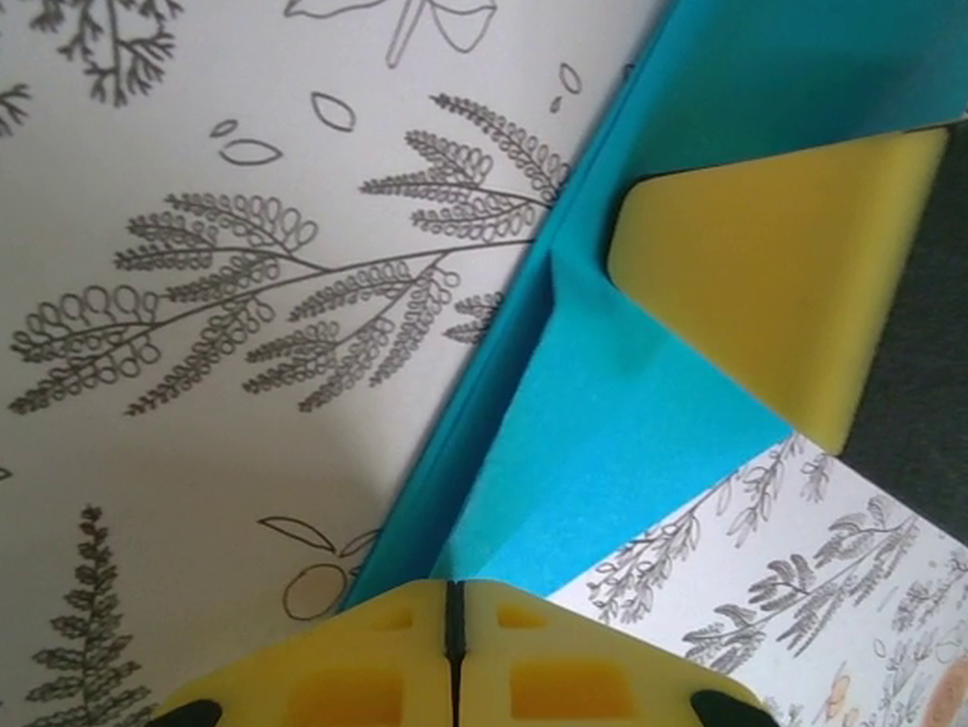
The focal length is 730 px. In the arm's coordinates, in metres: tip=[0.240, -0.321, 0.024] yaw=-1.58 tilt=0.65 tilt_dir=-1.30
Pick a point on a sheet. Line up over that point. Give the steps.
Sheet: pixel (641, 441)
Spot straight below the gripper: (411, 579)
Error right in the image ≈ 0.044 m
Error up in the image ≈ 0.010 m
Image right, in the arm's axes = (cos(yaw), sin(yaw)) = (cos(-1.58), sin(-1.58)) = (-0.009, -1.000)
Image up, in the arm's axes = (-sin(yaw), cos(yaw)) = (1.000, -0.009)
Move = error right × image right + error up × image up = 0.044 × (-0.009, -1.000) + 0.010 × (1.000, -0.009) = (0.010, -0.044) m
Goal = tip + move = (0.240, -0.321) + (0.010, -0.044) = (0.250, -0.365) m
Distance to move = √(0.010² + (-0.044)²) = 0.045 m
Lined up before moving (within 0.02 m)? 0.045 ≥ 0.02, so no
